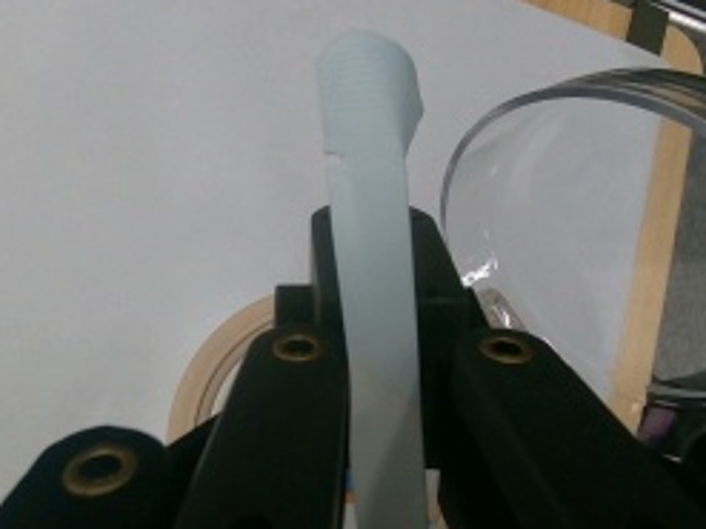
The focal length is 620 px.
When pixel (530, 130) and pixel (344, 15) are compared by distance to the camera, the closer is pixel (530, 130).
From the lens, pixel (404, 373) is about 3 inches away.
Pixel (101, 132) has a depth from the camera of 10 inches.
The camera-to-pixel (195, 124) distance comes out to 11 inches.
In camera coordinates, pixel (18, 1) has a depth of 10 inches.
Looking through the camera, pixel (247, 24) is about 11 inches away.
